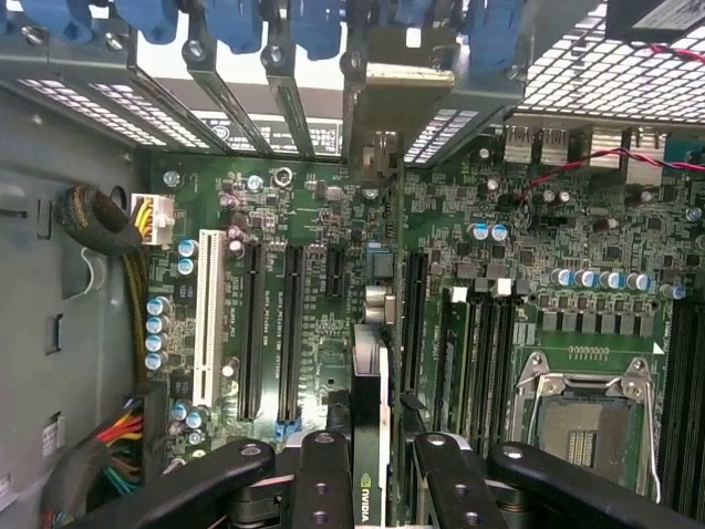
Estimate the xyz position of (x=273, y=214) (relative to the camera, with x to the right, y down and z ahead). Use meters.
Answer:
(-0.040, -0.025, 0.221)

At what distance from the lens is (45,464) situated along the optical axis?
161 millimetres

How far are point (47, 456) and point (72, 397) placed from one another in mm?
23

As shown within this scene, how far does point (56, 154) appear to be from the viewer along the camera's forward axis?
0.514 feet

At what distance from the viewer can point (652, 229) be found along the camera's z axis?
227 millimetres

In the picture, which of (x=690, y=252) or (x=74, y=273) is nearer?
(x=74, y=273)

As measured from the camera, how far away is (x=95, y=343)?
0.621 ft

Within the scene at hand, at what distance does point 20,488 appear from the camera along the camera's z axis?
0.15m

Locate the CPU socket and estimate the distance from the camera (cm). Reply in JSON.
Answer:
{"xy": [586, 424], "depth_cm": 22.8}

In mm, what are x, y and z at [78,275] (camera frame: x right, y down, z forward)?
(-111, 4, 175)

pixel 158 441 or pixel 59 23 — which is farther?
pixel 158 441

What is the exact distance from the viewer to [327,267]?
0.22 meters

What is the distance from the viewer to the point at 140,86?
0.12 metres

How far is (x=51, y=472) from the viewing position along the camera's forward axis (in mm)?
164

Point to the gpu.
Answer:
(371, 374)

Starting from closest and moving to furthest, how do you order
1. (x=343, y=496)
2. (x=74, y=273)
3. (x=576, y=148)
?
(x=343, y=496)
(x=74, y=273)
(x=576, y=148)

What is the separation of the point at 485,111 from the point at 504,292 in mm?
104

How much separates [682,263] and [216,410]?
0.26 meters

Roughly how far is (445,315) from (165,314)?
0.466ft

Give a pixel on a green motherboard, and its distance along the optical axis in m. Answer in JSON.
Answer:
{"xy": [330, 219], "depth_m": 0.222}
